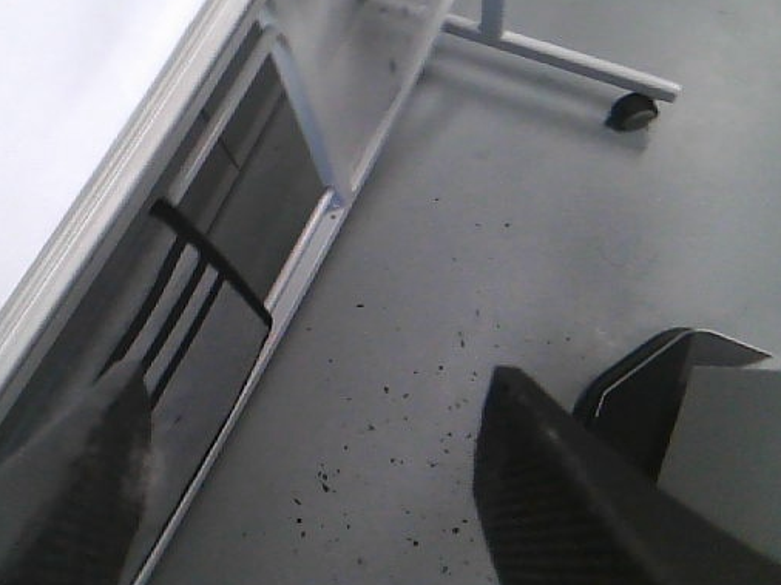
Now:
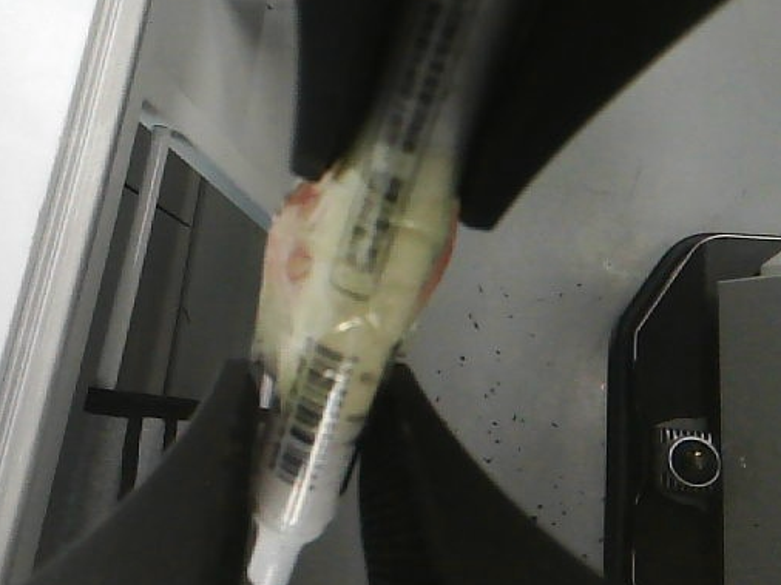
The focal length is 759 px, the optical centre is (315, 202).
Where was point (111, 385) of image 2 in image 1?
[175, 203]
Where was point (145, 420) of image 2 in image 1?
[188, 246]
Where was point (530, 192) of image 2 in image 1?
[550, 243]
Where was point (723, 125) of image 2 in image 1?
[745, 241]
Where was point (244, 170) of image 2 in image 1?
[318, 100]
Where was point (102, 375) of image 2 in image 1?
[171, 192]
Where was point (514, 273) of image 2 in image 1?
[512, 310]
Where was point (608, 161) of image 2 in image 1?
[631, 239]
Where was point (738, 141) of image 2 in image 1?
[755, 259]
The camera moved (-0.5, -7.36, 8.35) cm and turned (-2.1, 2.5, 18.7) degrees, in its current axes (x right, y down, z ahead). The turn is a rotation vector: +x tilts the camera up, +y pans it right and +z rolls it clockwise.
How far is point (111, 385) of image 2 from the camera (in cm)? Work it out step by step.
Match in image 1: (175, 203)
Lens distortion: small
Corrected for the turn = (175, 203) rotated by (2.1, -2.5, -18.7) degrees = (144, 226)
Disparity in y = 226 - 385 = -159 px
Pixels from centre = 226 - 202 = 24 px
Depth = (focal length · move down - pixels from centre · move ahead) / disparity = (759 · (-7.36) - 24 · 8.35) / (-159) = (-5586.24 - 200.4) / (-159) = -5786.64 / (-159) = 36.4 cm
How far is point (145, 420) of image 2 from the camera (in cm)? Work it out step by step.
Match in image 1: (188, 246)
Lens distortion: small
Corrected for the turn = (188, 246) rotated by (2.1, -2.5, -18.7) degrees = (171, 263)
Disparity in y = 263 - 420 = -157 px
Pixels from centre = 263 - 202 = 61 px
Depth = (focal length · move down - pixels from centre · move ahead) / disparity = (759 · (-7.36) - 61 · 8.35) / (-157) = (-5586.24 - 509.35) / (-157) = -6095.59 / (-157) = 38.8 cm
